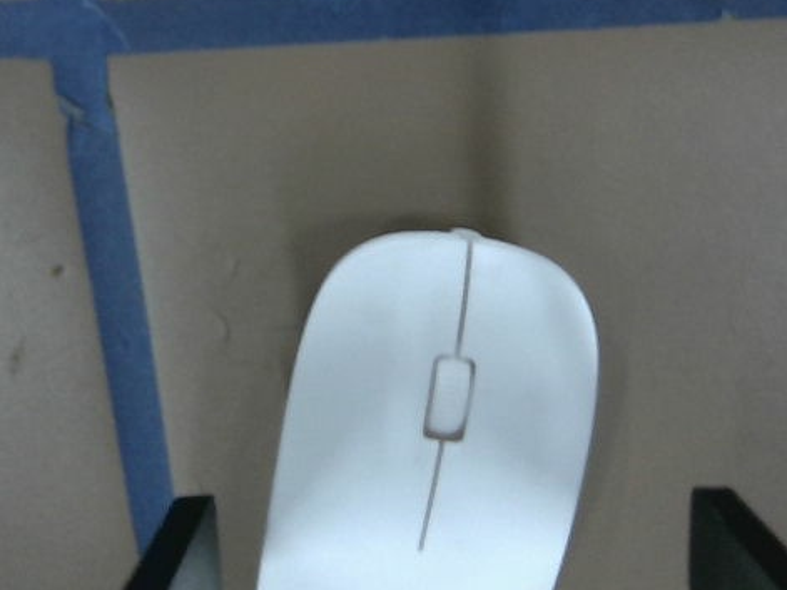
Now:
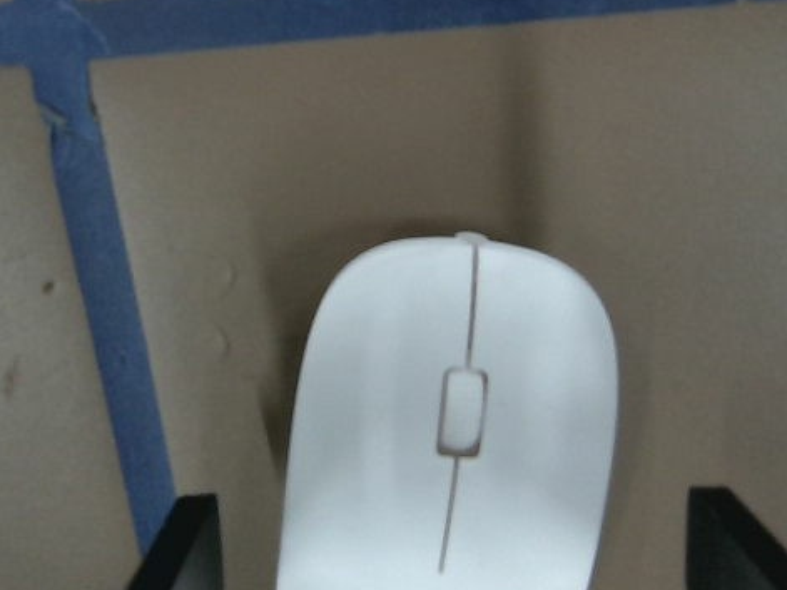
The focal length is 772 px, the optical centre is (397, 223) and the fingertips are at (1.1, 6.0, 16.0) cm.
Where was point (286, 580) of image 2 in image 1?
[272, 555]
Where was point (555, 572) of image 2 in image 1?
[530, 553]
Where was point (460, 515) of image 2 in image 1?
[442, 496]
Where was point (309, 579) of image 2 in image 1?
[300, 553]
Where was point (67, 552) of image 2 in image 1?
[63, 528]
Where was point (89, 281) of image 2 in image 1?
[98, 266]
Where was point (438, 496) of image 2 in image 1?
[421, 478]
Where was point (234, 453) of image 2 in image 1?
[230, 435]
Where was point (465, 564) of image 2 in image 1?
[444, 542]
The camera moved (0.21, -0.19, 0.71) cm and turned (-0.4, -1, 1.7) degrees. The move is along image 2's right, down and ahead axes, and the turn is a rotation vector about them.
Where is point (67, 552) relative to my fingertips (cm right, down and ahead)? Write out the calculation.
In image 1: (63, 528)
Lens distortion: small
Corrected for the turn = (63, 528) rotated by (0.4, 1, -1.7) degrees = (89, 529)
Shift in y = 529 - 552 = -23 px
Pixels from centre = 529 - 223 = 306 px
Depth = (focal length * move down - pixels from centre * move ahead) / shift = (772 * (-0.19) - 306 * 0.71) / (-23) = (-146.68 - 217.26) / (-23) = -363.94 / (-23) = 15.8 cm
Right of the camera = (x - centre x) * depth / focal length = (67 - 397) * 15.8 / 772 = -6.8 cm
Down from the camera = (y - centre y) * depth / focal length = (552 - 223) * 15.8 / 772 = 6.7 cm
Offset = (right, down, depth) - fingertips = (-6.8, 6.7, 15.8) - (1.1, 6.0, 16.0) = (-7.9, 0.7, -0.2) cm
Is that point where the fingertips would close? no
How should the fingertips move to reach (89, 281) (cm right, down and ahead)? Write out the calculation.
In image 1: (98, 266)
Lens distortion: small
Corrected for the turn = (98, 266) rotated by (0.4, 1, -1.7) degrees = (115, 269)
Shift in x = 115 - 89 = 26 px
Pixels from centre = 115 - 397 = -282 px
Depth = (focal length * move right - pixels from centre * move ahead) / shift = (772 * 0.21 - (-282) * 0.71) / 26 = (162.12 - (-200.22)) / 26 = 362.34 / 26 = 13.9 cm
Right of the camera = (x - centre x) * depth / focal length = (89 - 397) * 13.9 / 772 = -5.5 cm
Down from the camera = (y - centre y) * depth / focal length = (281 - 223) * 13.9 / 772 = 1.0 cm
Offset = (right, down, depth) - fingertips = (-5.5, 1.0, 13.9) - (1.1, 6.0, 16.0) = (-6.6, -5.0, -2.1) cm
Is that point where the fingertips would close? no
